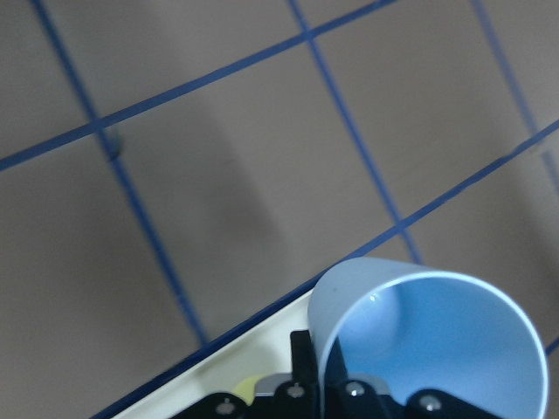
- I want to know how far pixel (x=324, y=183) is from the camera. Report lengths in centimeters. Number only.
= 44.1
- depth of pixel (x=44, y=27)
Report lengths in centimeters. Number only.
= 37.7
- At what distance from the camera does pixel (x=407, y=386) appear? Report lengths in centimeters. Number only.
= 18.5
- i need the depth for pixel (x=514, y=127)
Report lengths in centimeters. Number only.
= 52.9
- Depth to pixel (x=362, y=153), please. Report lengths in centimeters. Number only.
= 45.9
